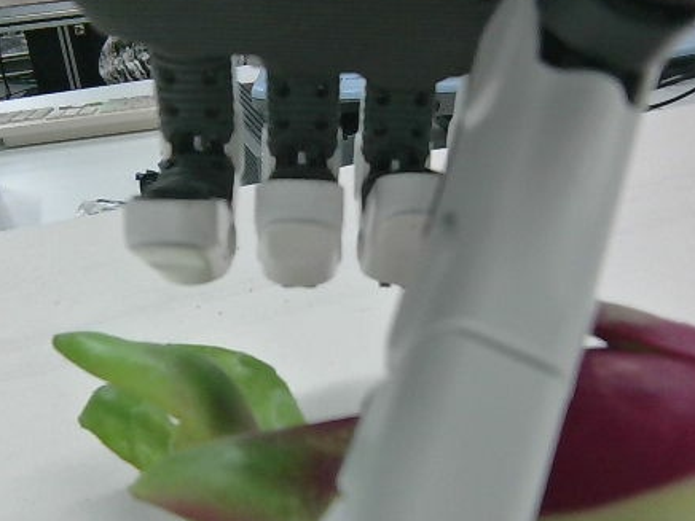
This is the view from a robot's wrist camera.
> How far is the surface at x=509, y=499 located from the fruit near x=686, y=480?
0.053 m
> I'm wondering how far the surface at x=510, y=505 is from the surface at x=228, y=125.
0.086 m
> Assess if the fruit near x=686, y=480 is at a larger distance from the camera than the surface at x=510, y=505. Reply YES or NO.
YES
